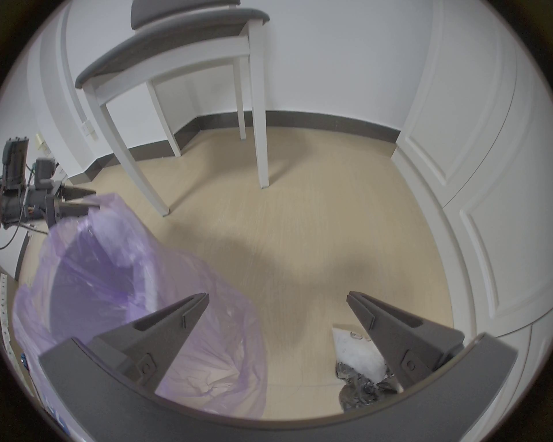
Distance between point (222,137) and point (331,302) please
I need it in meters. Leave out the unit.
0.82
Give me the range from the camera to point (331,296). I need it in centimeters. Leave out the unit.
29
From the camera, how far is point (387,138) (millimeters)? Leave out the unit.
681
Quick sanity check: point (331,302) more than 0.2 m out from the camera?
yes
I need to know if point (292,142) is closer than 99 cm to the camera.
yes
